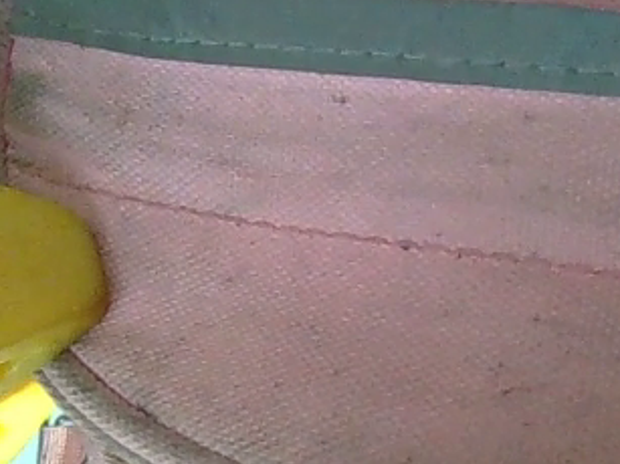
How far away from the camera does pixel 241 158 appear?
0.321 ft

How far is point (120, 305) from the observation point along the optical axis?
0.10 metres

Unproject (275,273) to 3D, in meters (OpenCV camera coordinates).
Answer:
(-0.004, 0.005, 0.088)

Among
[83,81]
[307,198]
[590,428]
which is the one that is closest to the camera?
[590,428]

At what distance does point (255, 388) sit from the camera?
0.08 m

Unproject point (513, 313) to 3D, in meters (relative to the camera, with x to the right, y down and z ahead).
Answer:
(0.019, 0.008, 0.074)

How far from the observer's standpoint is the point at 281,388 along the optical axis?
0.269 feet

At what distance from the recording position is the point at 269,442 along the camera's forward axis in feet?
0.27

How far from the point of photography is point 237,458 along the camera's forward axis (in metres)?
0.08

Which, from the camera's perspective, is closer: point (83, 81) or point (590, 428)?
point (590, 428)

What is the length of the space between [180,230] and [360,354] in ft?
0.11

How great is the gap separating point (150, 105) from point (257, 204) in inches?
0.84

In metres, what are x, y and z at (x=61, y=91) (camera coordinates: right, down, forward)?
(-0.033, -0.018, 0.111)

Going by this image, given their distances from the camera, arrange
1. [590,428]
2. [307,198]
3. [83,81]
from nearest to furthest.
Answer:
[590,428]
[307,198]
[83,81]

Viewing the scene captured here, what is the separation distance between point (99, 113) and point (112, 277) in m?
0.02

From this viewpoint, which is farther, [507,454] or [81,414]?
[81,414]

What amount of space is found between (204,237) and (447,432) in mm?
40

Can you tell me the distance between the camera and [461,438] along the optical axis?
71 millimetres

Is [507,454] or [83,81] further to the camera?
[83,81]

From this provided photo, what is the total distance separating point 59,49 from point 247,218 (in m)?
0.04

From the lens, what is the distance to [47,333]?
9.5 cm

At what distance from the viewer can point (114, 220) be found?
0.10 meters

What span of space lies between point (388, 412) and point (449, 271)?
0.01 metres
